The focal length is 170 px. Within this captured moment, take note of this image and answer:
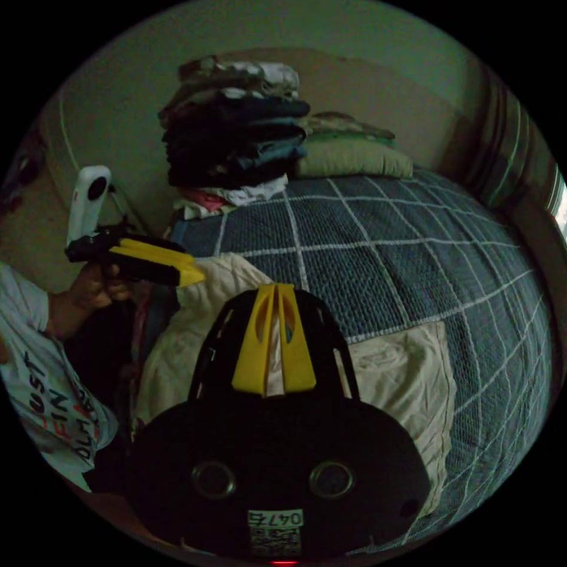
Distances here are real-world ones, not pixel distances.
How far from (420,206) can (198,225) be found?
0.738 m

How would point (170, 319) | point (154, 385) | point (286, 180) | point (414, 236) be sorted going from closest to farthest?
1. point (154, 385)
2. point (170, 319)
3. point (414, 236)
4. point (286, 180)

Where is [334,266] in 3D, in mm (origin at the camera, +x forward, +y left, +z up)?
(328, -103, 34)

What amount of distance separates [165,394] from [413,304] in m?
0.474

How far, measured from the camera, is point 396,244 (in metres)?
0.354

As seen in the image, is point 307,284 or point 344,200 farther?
point 344,200

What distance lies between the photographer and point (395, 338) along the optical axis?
239 mm

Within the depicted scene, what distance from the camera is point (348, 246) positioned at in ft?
1.167

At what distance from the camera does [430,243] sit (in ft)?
1.165

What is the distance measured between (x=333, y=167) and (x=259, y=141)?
0.313 m

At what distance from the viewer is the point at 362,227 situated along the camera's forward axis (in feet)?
1.276

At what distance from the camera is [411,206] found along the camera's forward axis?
1.473 ft

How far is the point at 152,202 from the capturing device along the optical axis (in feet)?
2.864

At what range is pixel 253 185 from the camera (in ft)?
1.356

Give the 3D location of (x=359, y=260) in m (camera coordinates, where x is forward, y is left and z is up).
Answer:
(0.333, -0.161, 0.049)

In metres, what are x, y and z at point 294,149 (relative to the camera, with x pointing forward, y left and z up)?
(0.406, -0.033, 0.395)

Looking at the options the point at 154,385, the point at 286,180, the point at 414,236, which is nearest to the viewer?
the point at 154,385

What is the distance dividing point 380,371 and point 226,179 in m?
0.535

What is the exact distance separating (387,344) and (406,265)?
19.7cm

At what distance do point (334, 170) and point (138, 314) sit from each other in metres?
0.726

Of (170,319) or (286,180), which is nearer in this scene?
(170,319)

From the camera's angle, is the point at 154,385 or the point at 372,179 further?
the point at 372,179

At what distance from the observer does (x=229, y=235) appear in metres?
0.382
